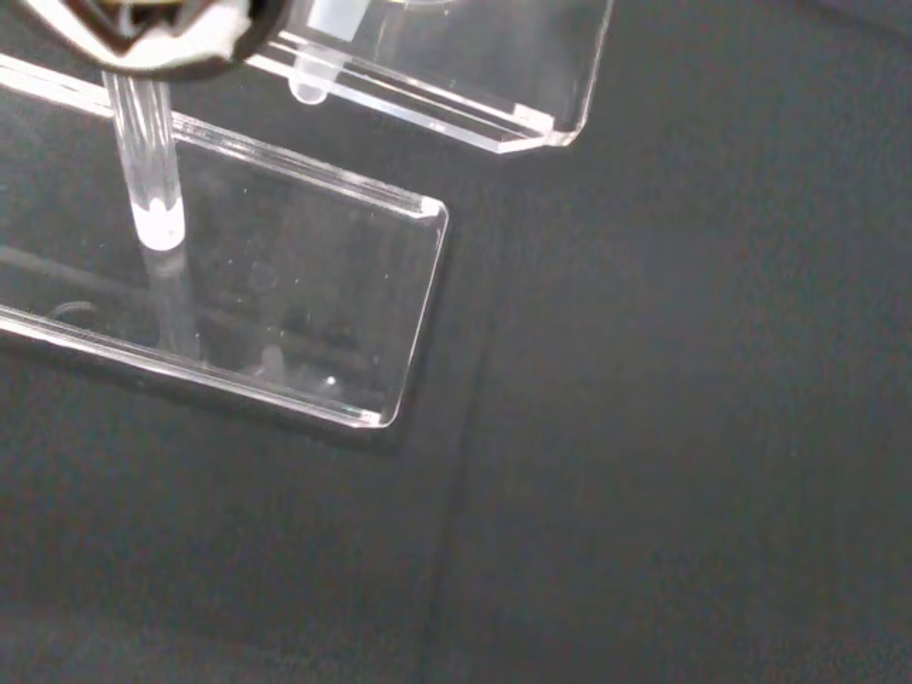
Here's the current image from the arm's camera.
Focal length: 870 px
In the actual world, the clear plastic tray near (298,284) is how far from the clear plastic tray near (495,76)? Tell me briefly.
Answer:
About 190 millimetres, straight-line.
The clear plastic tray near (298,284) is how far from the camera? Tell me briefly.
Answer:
Approximately 328 millimetres.
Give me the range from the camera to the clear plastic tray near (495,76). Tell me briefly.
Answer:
About 152 millimetres.
